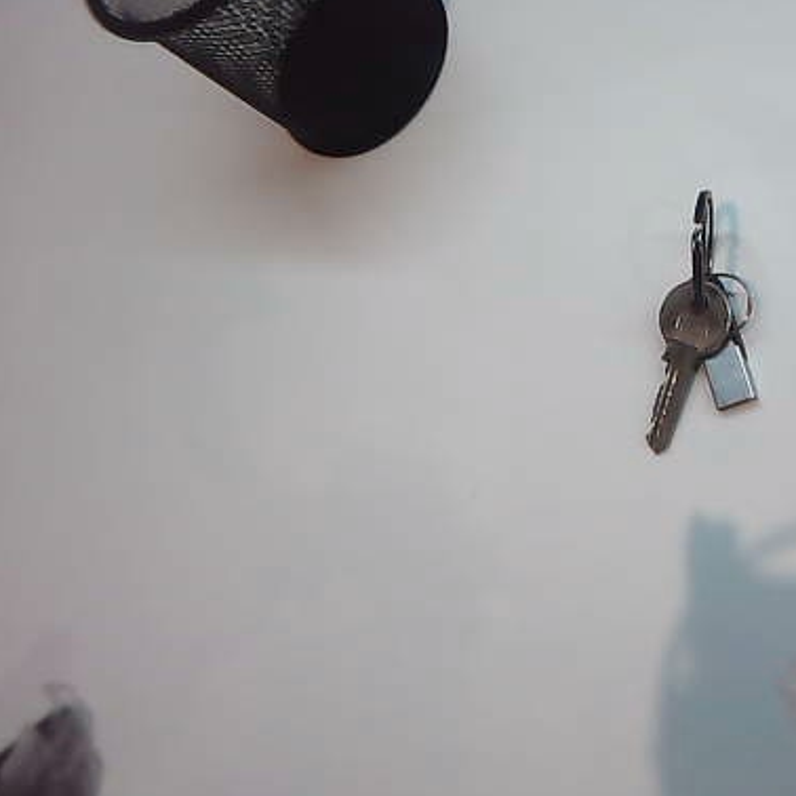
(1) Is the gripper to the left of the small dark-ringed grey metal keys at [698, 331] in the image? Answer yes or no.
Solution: Yes.
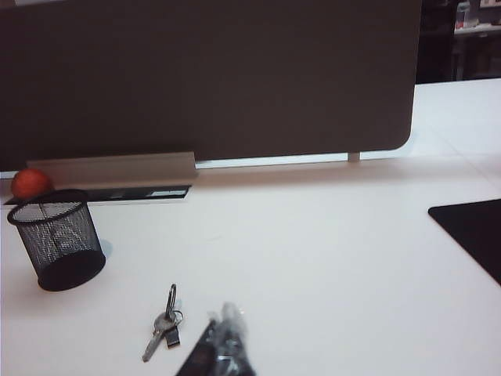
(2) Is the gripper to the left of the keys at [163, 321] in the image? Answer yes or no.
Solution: No.
